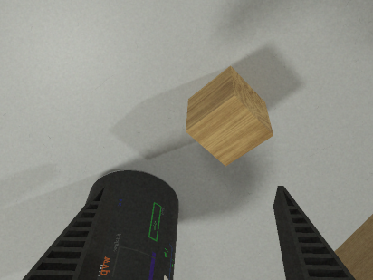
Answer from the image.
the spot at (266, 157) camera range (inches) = 10.5
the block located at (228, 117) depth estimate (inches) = 7.9
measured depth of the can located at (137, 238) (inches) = 8.9
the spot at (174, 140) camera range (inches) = 10.2
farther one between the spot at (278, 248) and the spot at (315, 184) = spot at (278, 248)
